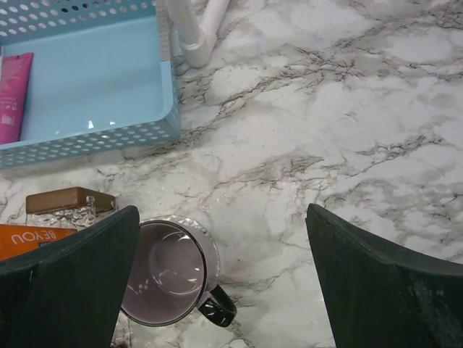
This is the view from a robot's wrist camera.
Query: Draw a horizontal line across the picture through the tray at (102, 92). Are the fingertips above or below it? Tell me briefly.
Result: In the picture, the fingertips are below the tray at (102, 92).
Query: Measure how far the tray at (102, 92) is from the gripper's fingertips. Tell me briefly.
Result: Approximately 326 mm.
